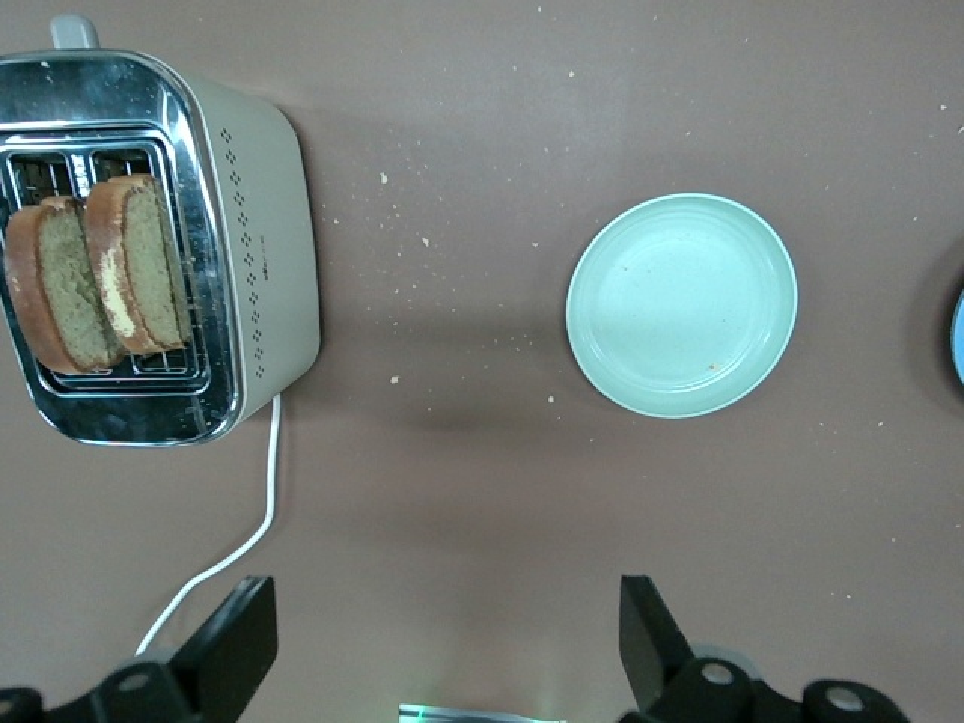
distance between the toaster at column 92, row 113 and the blue plate at column 681, row 305 - 45.5 cm.
the blue plate at column 681, row 305 width, estimated - 19.7 cm.
the bread slice at column 51, row 286 vs the blue plate at column 681, row 305 closest - The bread slice.
